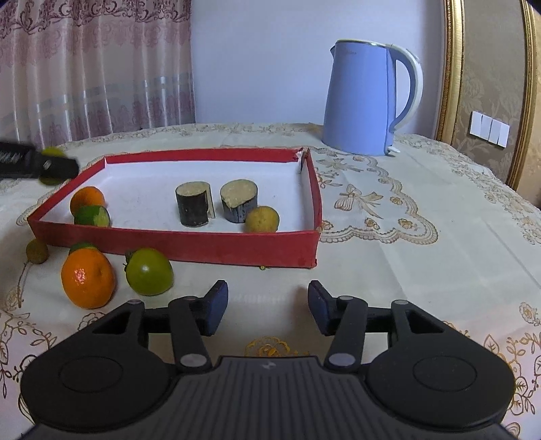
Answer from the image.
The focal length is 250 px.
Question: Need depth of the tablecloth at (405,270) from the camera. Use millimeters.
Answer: 190 mm

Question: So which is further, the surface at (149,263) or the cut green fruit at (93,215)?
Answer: The cut green fruit at (93,215)

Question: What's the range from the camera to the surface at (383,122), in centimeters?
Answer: 42.1 cm

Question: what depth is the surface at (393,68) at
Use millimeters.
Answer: 368 mm

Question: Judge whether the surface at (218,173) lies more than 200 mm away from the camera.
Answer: Yes

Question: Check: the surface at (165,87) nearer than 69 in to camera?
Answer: Yes

